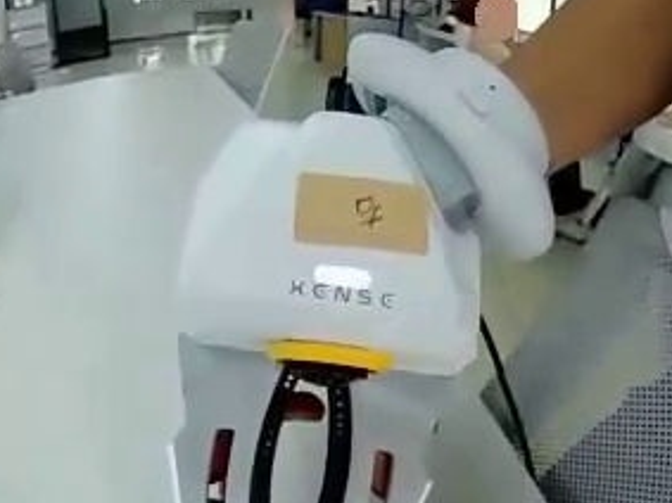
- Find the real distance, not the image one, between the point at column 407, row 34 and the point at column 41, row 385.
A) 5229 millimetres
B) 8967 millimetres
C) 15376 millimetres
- A
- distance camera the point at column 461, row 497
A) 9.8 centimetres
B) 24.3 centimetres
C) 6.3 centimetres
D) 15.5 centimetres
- B
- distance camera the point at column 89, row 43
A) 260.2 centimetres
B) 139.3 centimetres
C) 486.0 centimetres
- C
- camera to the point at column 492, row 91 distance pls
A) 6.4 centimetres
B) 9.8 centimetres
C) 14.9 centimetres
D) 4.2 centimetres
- B
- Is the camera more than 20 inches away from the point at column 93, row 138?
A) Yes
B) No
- A
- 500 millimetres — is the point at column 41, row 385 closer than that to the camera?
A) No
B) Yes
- B
